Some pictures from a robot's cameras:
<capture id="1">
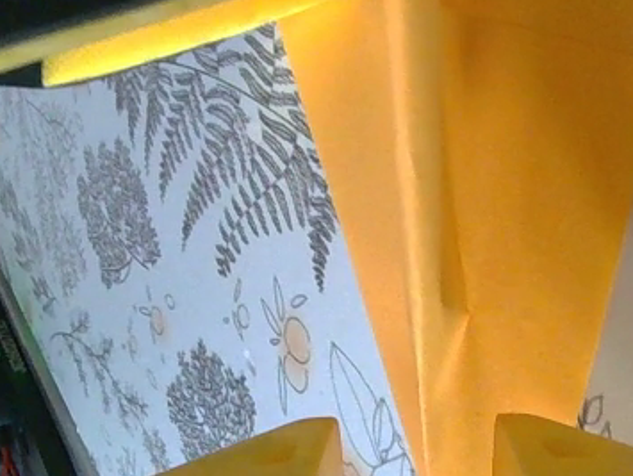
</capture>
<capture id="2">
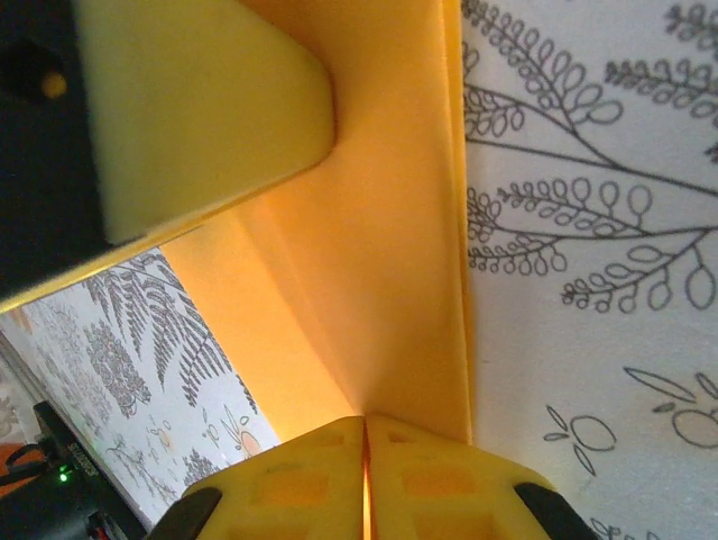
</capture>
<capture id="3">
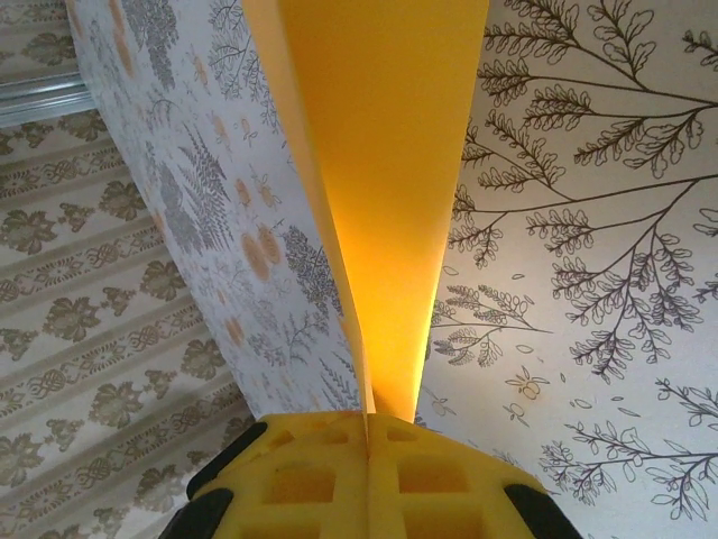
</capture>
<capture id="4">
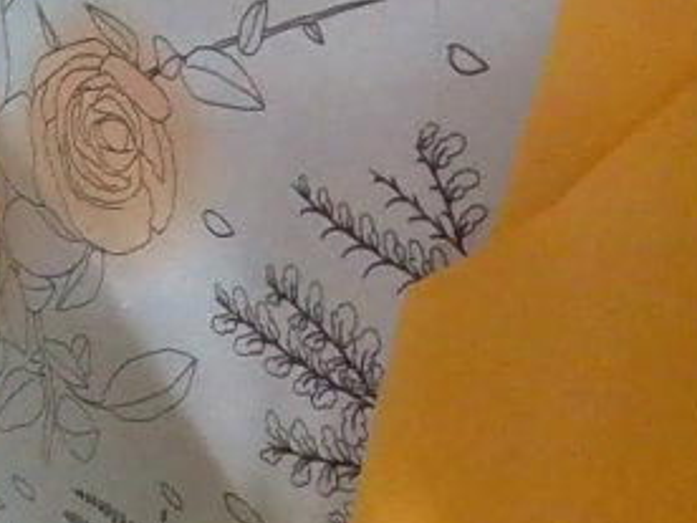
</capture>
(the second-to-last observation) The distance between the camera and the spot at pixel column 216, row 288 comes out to 48.9 cm.
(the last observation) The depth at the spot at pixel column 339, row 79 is 10.0 cm.
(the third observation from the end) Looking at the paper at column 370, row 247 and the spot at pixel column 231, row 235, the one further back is the spot at pixel column 231, row 235.
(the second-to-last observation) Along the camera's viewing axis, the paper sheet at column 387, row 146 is 10.1 cm out.
